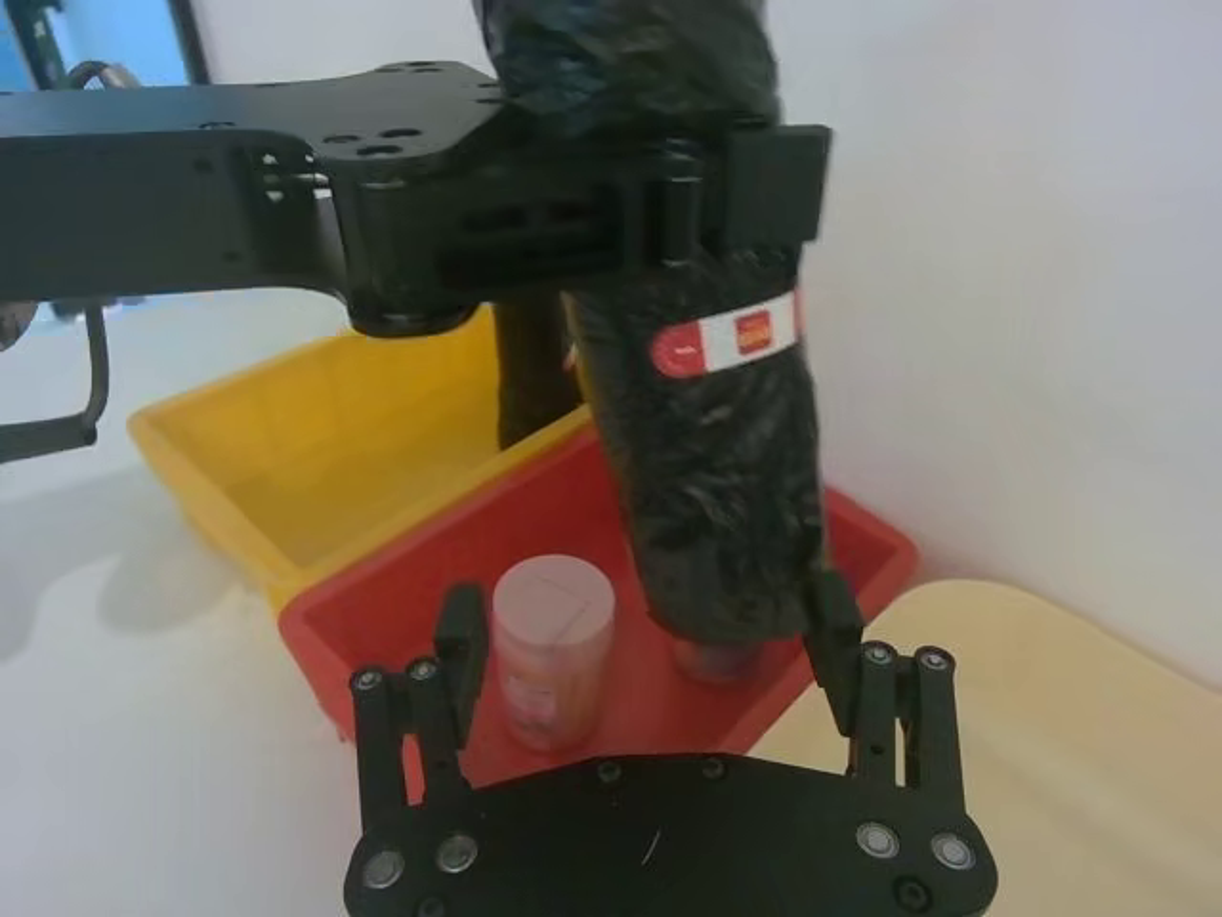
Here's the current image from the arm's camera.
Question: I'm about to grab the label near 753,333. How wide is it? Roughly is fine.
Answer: about 1 centimetre

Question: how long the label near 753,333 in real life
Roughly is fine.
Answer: about 3 centimetres

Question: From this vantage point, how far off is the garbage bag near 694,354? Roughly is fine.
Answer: about 15 centimetres

